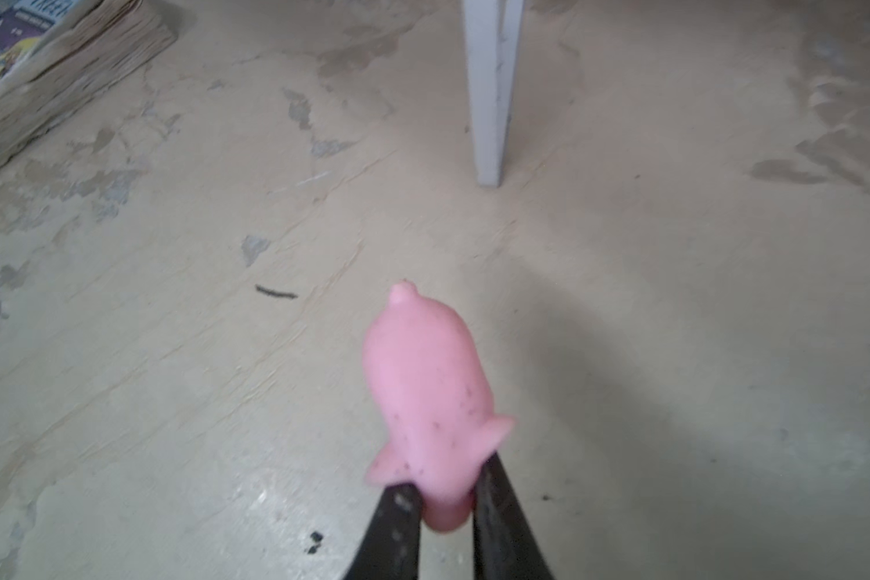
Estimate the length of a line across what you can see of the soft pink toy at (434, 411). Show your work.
True size ≈ 3.1 cm
Edge pixels: (367, 378), (499, 444)
Size in pixels = √((499 - 367)² + (444 - 378)²) = 148 px
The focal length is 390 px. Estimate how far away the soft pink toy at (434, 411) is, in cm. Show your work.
Distance = focal length × true size / size in pixels = 390 × 3.1 / 148 = 8.2 cm
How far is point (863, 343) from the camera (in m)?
0.16
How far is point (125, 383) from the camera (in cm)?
19.5
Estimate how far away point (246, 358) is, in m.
0.19
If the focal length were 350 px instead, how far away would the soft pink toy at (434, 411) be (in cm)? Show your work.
Distance = focal length × true size / size in pixels = 350 × 3.1 / 148 = 7.3 cm
